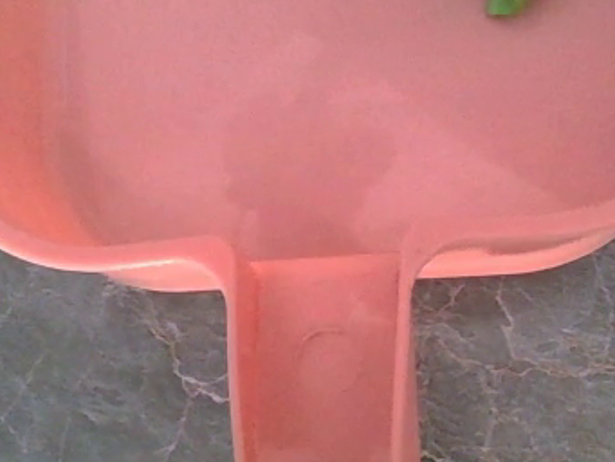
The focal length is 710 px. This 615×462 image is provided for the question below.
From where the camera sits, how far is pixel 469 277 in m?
0.134

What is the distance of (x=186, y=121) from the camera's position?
0.488ft

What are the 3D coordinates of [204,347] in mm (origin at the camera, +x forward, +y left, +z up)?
(137, 20, -23)

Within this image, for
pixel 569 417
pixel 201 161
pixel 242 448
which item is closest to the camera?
pixel 242 448

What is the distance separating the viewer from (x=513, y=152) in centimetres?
13.6

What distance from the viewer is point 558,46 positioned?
0.140 meters

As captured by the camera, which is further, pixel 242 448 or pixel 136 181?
pixel 136 181

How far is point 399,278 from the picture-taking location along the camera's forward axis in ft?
0.327

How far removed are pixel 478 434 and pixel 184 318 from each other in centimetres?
6.0

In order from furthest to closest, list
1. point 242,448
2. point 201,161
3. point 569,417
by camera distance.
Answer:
1. point 201,161
2. point 569,417
3. point 242,448

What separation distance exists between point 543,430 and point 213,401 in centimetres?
6.2

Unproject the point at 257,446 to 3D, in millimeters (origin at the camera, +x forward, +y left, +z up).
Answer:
(97, 7, -30)

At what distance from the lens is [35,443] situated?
0.136 m

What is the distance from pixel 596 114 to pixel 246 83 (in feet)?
0.231

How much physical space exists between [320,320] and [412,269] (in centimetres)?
1.6

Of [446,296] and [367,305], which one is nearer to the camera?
[367,305]

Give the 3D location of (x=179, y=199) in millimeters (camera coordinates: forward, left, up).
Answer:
(144, 26, 6)

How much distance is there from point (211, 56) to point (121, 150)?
0.027 m

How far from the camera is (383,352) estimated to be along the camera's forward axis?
0.099 metres

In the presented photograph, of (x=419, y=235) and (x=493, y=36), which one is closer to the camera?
(x=419, y=235)

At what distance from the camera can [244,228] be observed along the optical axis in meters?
0.140

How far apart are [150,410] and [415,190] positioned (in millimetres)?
66

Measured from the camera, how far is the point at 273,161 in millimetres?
143
